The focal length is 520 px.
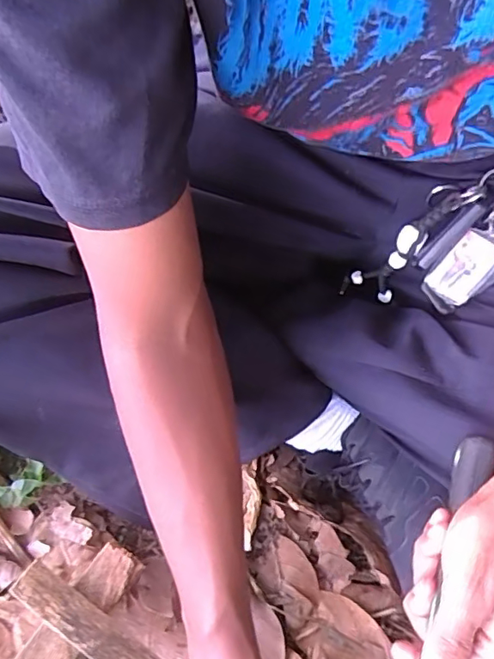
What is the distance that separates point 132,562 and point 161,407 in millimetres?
190

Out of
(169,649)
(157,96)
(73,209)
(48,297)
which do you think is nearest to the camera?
(157,96)

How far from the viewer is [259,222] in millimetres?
404

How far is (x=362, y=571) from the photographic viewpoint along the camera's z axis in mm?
460

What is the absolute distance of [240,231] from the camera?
0.404m

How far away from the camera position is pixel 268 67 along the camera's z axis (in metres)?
0.275

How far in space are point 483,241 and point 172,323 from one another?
25.3cm

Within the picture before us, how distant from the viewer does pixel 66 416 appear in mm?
389

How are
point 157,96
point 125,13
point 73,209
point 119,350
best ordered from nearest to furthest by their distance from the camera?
point 125,13 < point 157,96 < point 73,209 < point 119,350

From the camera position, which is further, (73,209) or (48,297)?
(48,297)

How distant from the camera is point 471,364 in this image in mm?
379

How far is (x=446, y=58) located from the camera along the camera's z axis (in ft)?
0.869

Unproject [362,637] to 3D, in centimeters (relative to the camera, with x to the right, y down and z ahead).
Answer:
(9.6, 26.2, 43.4)

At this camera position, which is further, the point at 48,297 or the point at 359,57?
the point at 48,297

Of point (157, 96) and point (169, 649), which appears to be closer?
point (157, 96)

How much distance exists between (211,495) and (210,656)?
0.362ft

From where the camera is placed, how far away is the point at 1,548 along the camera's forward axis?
16.83 inches

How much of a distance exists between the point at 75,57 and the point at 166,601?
0.413 m

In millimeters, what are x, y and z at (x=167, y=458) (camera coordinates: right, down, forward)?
(-49, 78, 304)

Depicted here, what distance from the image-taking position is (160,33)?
20.9cm

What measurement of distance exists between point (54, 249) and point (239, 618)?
257 millimetres

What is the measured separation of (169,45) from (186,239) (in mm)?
88

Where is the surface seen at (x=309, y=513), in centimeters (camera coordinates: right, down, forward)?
(5.5, 17.2, 47.7)
